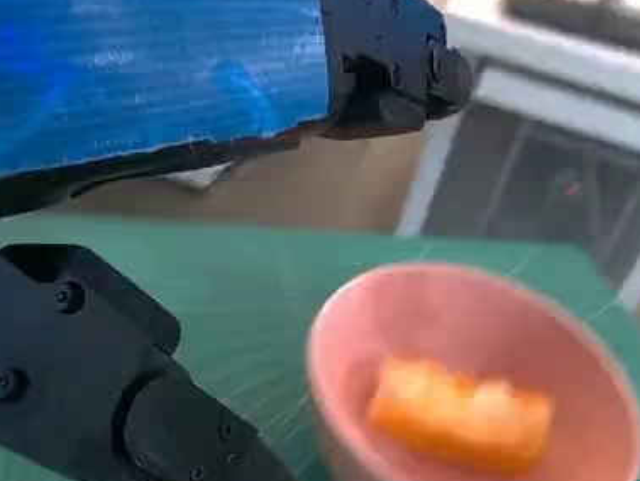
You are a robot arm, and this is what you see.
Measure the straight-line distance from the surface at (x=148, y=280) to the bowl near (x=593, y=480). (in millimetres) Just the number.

344

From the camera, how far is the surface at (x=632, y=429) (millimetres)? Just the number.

371

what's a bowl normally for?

Holding food

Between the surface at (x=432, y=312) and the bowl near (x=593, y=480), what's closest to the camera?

bowl near (x=593, y=480)

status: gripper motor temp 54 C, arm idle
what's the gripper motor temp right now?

The gripper motor is at 54 C.

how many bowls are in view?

One

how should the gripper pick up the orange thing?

Gently, without squeezing hard

